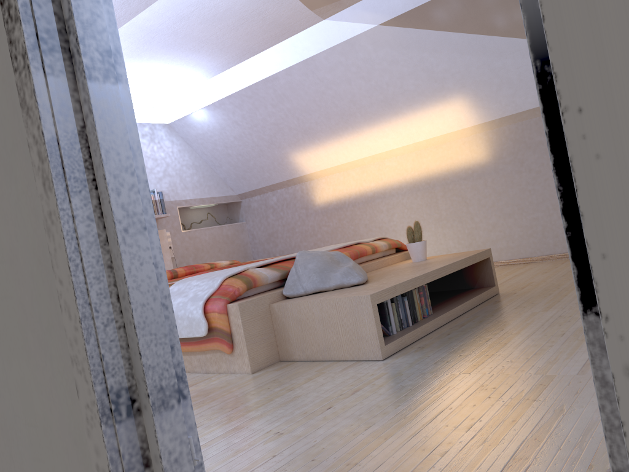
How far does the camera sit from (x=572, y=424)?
1430mm

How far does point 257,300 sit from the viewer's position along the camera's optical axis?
2.82 m

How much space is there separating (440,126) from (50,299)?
4.24 m

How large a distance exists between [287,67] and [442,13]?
5.08ft

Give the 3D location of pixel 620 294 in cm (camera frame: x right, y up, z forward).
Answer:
(25, -5, 45)

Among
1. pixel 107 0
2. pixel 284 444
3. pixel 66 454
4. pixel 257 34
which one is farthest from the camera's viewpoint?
pixel 257 34

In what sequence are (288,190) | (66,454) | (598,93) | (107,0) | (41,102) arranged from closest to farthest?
1. (598,93)
2. (41,102)
3. (107,0)
4. (66,454)
5. (288,190)

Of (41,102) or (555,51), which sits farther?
(41,102)

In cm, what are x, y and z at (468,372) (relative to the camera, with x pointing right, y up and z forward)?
(58, -51, 206)

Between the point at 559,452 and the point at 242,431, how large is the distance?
3.38 feet

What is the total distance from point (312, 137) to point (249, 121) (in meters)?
0.71

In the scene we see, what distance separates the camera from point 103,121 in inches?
42.6

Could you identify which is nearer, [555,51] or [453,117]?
[555,51]

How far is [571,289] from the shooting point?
10.8ft

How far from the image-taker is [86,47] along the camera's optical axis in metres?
1.08

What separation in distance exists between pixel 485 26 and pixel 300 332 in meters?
2.89

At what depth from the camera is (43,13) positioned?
1056 mm

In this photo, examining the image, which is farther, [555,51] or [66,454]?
[66,454]

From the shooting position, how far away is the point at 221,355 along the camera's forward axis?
9.30ft

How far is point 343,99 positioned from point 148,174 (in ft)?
7.66

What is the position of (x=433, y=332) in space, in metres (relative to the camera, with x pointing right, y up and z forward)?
(0.62, -0.50, 2.84)

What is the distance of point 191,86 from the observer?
5691 mm

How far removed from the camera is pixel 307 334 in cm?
273
